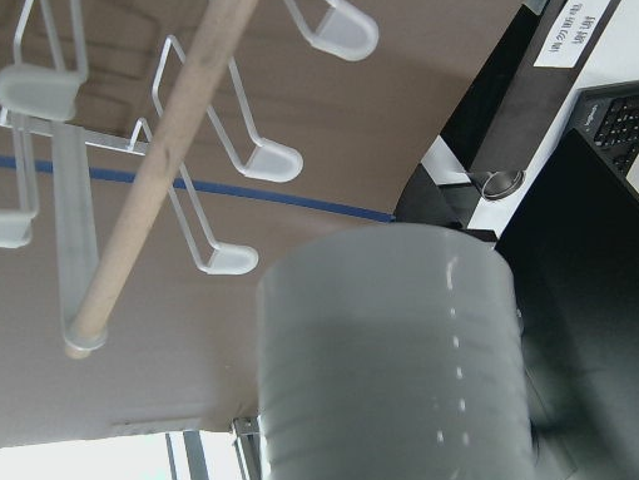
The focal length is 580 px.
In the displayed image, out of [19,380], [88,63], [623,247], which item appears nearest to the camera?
[88,63]

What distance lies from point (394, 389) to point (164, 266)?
0.421m

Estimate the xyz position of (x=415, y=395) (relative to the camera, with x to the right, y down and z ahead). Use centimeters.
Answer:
(2.0, 3.3, 12.2)

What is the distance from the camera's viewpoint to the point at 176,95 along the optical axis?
0.664 ft

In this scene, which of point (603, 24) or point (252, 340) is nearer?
point (603, 24)

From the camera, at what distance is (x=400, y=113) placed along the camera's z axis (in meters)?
0.470

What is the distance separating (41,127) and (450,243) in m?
0.324

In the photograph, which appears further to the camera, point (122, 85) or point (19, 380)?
point (19, 380)

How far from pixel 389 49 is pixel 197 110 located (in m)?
0.255

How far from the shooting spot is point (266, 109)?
1.406ft

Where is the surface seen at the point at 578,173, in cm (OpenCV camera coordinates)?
(22.7, -5.8, 49.7)

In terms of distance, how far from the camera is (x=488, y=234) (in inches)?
28.34

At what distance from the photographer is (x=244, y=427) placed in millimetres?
751

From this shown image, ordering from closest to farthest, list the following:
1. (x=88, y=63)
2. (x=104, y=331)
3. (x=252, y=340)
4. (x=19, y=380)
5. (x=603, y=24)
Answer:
(x=104, y=331) < (x=88, y=63) < (x=603, y=24) < (x=19, y=380) < (x=252, y=340)

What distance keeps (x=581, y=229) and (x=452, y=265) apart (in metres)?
0.412

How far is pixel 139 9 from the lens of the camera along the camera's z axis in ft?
1.138

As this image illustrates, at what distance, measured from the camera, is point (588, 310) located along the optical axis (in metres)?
0.491

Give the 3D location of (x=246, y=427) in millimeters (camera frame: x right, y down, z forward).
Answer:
(-93, 240, 751)

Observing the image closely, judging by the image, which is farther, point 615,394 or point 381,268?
point 615,394

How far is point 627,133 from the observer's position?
72.9 centimetres

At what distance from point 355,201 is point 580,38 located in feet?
0.841

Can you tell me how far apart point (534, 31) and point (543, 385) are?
0.329 meters

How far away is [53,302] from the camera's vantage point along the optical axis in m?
0.508
